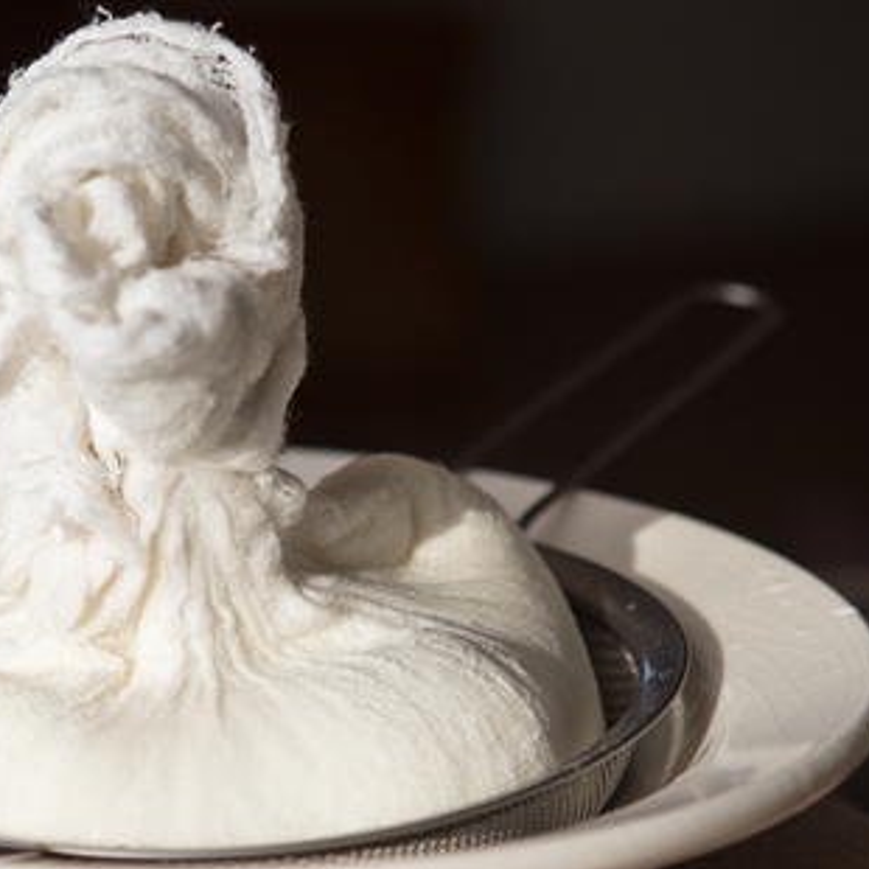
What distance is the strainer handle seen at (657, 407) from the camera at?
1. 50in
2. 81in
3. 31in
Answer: 3
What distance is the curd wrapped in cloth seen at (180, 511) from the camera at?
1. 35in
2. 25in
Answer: 2
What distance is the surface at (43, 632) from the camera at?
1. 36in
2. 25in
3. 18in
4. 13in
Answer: 2
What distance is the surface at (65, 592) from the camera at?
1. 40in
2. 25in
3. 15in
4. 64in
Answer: 2
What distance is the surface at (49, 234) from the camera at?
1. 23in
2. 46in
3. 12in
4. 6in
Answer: 1
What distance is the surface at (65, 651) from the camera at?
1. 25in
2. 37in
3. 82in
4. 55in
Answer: 1
